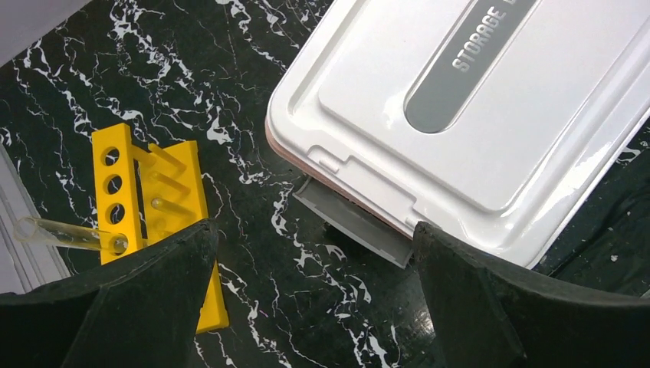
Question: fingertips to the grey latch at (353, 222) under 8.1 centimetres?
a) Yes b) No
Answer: b

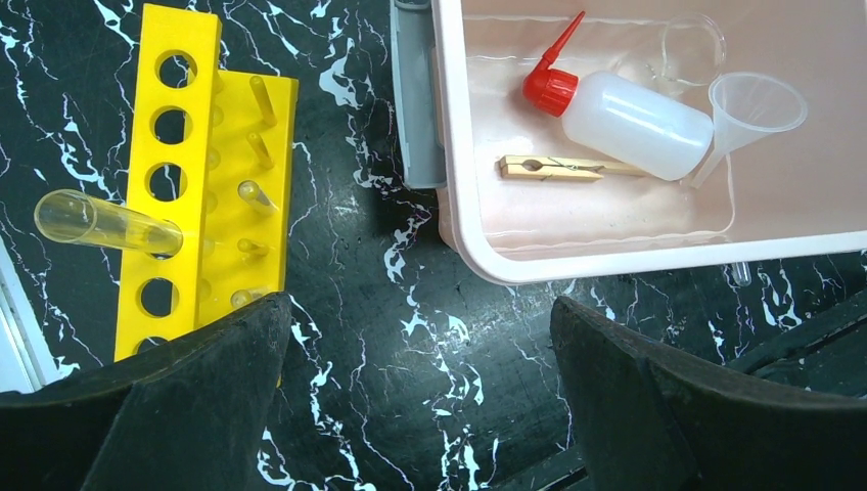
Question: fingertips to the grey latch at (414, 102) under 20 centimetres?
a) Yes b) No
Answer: a

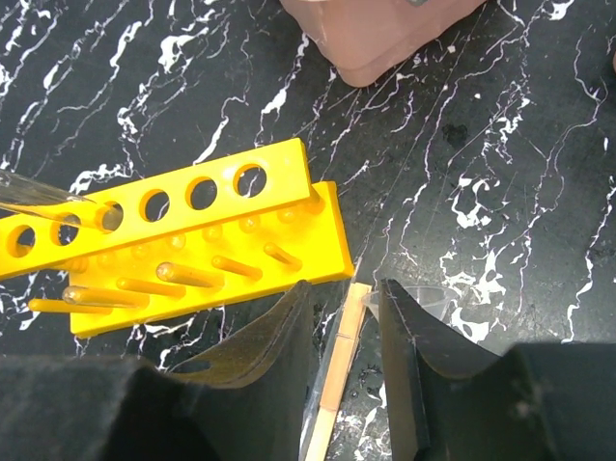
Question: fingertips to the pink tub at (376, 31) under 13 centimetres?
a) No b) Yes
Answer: a

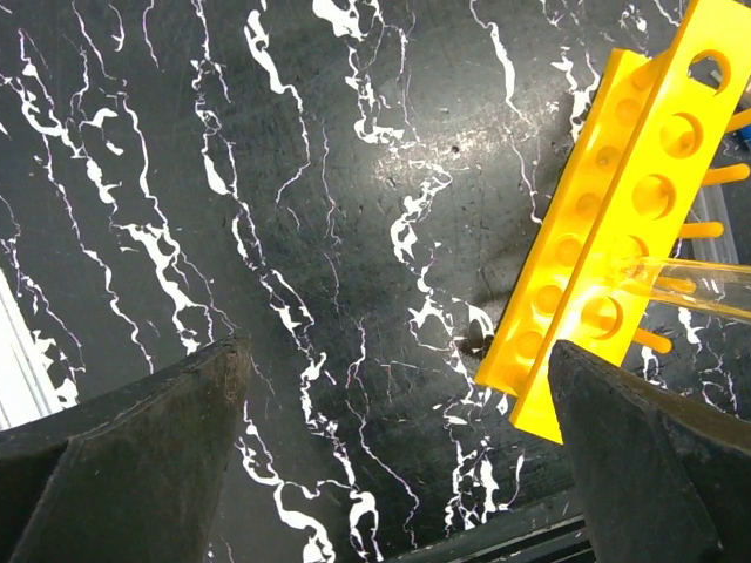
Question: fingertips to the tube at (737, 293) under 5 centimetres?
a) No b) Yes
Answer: a

